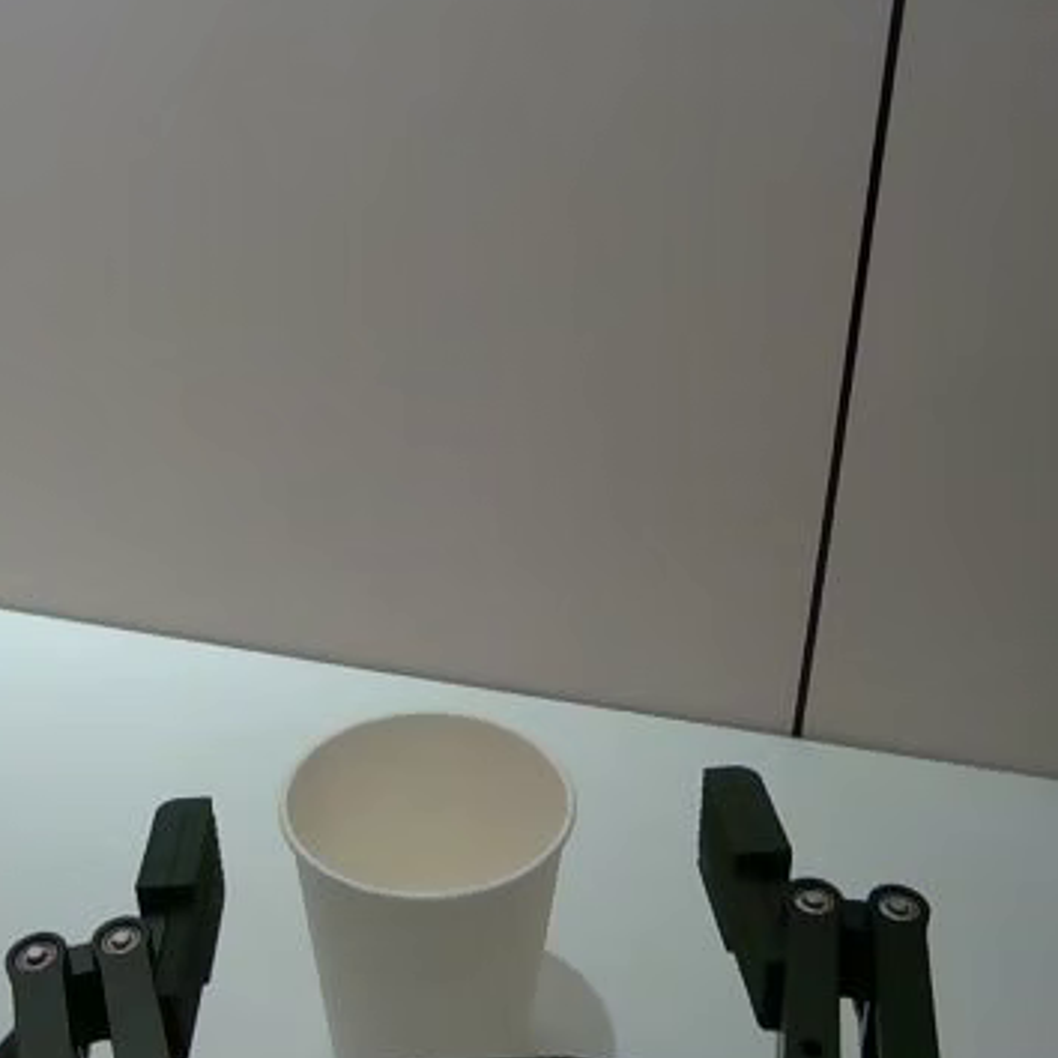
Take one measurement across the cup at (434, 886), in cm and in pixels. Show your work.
Physical size ≈ 8.1 cm
Edge pixels: (302, 904), (557, 871)
Size in pixels = sqrt((557 - 302)^2 + (904 - 871)^2) = 257 px
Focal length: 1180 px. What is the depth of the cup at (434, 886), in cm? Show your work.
Depth = focal length * physical size / size in pixels = 1180 * 8.1 / 257 = 37.2 cm
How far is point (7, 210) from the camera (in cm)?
59.8
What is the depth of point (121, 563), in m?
0.681
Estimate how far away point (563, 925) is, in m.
0.494
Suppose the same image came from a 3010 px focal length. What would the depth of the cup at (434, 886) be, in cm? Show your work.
Depth = focal length * physical size / size in pixels = 3010 * 8.1 / 257 = 94.9 cm
